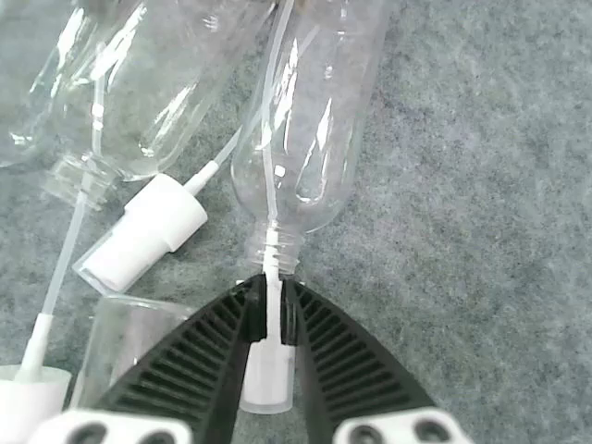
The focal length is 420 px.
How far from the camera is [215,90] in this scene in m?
0.172

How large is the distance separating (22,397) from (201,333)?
0.061 m

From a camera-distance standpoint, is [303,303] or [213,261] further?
[213,261]

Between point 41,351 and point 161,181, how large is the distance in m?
0.065

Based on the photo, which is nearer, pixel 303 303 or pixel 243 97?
pixel 303 303

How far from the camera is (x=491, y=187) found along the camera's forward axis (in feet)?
0.586

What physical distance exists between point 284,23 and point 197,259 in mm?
98

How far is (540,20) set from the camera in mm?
204

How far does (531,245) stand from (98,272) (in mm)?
164

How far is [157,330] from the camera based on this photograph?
13.6 cm

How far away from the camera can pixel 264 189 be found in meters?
0.153

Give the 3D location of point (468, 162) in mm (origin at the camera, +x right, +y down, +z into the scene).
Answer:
(71, -26, 180)

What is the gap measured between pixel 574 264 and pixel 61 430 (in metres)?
0.186

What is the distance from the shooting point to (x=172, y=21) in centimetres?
17.7

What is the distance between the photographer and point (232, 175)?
160 millimetres

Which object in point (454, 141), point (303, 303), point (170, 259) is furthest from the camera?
point (454, 141)

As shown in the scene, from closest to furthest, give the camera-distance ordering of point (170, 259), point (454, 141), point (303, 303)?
point (303, 303), point (170, 259), point (454, 141)

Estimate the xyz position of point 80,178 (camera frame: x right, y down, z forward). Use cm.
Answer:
(-8.3, -1.7, 15.6)

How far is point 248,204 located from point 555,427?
142mm

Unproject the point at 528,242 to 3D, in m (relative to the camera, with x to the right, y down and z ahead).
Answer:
(0.093, 0.008, 0.174)

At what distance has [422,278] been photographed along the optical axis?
0.538ft

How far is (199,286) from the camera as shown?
150 millimetres

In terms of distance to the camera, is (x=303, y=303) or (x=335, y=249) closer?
(x=303, y=303)
